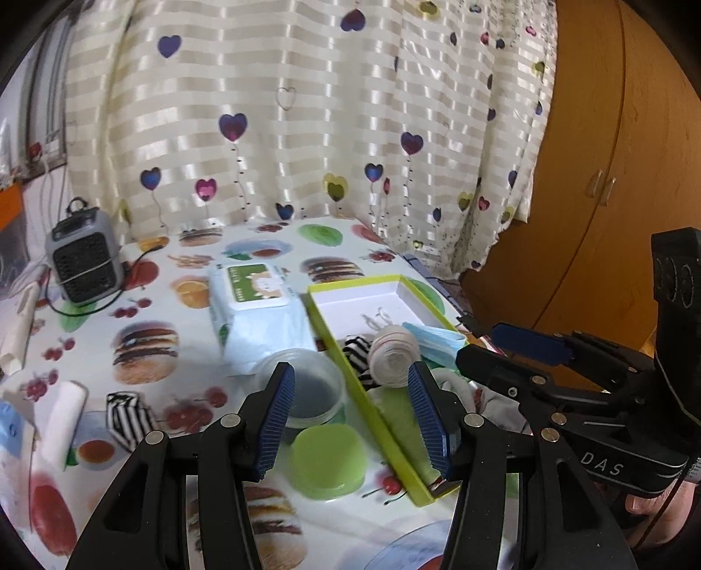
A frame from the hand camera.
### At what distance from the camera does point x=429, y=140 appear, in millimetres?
629 mm.

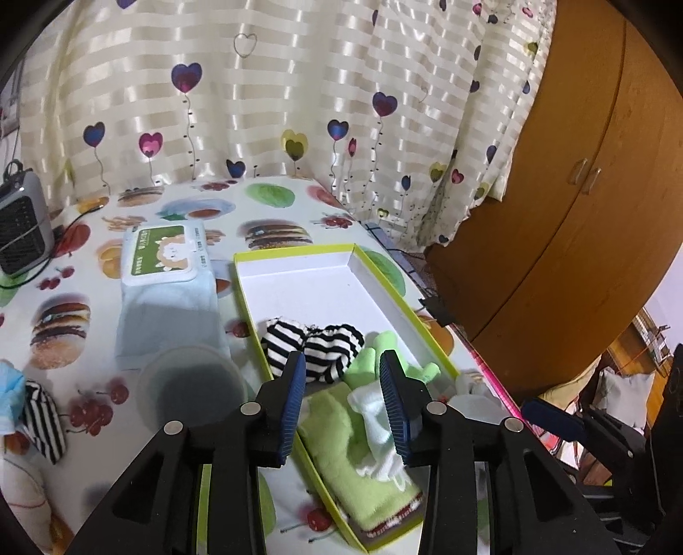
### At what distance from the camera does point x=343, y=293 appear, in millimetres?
301 mm.

